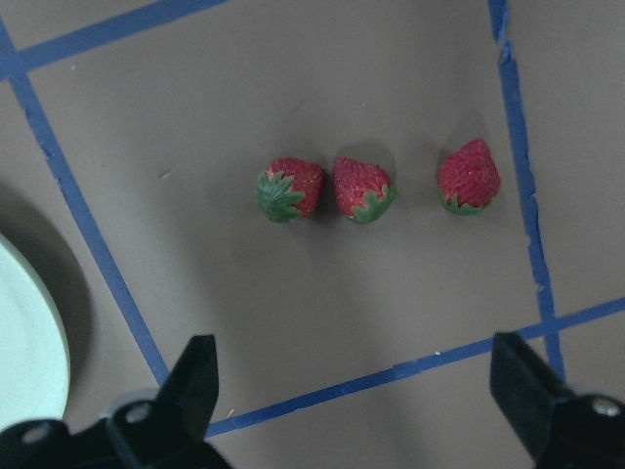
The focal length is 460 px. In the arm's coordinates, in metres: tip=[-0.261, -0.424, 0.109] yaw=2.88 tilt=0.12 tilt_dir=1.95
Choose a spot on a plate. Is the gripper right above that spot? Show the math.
Plate: at (33, 341)
Where the gripper would land: (331, 246)
Error right in the image ≈ -0.165 m
Error up in the image ≈ -0.042 m
Image right, in the arm's axes = (cos(yaw), sin(yaw)) = (cos(2.88), sin(2.88)) = (-0.966, 0.259)
Image up, in the arm's axes = (-sin(yaw), cos(yaw)) = (-0.259, -0.966)
Move = error right × image right + error up × image up = -0.165 × (-0.966, 0.259) + (-0.042) × (-0.259, -0.966) = (0.170, -0.002) m
Target = tip + move = (-0.261, -0.424) + (0.170, -0.002) = (-0.091, -0.426) m
Distance to move = √(0.170² + (-0.002)²) = 0.170 m
Lined up (within 0.02 m)? 0.170 ≥ 0.02, so no
